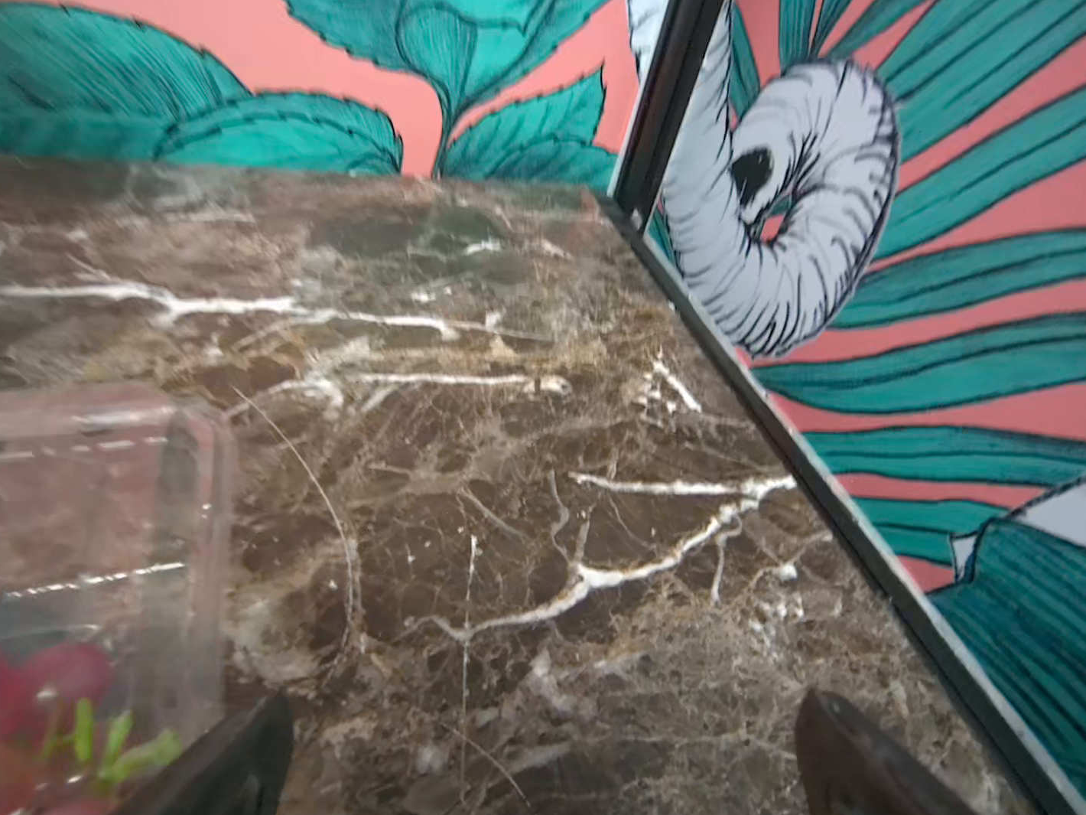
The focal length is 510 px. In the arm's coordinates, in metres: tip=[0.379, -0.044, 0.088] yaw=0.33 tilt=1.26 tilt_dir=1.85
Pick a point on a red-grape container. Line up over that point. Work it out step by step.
Red-grape container: at (28, 516)
Spot straight below the gripper: (492, 813)
Error right in the picture ≈ -0.166 m
Error up in the picture ≈ 0.071 m
Picture right, in the arm's axes = (cos(yaw), sin(yaw)) = (cos(0.33), sin(0.33)) = (0.946, 0.324)
Picture up, in the arm's axes = (-sin(yaw), cos(yaw)) = (-0.324, 0.946)
Move = error right × picture right + error up × picture up = -0.166 × (0.946, 0.324) + 0.071 × (-0.324, 0.946) = (-0.180, 0.013) m
Target = tip + move = (0.379, -0.044) + (-0.180, 0.013) = (0.199, -0.031) m
Distance to move = √((-0.180)² + 0.013²) = 0.180 m
Already lined up (within 0.02 m)? 0.180 ≥ 0.02, so no
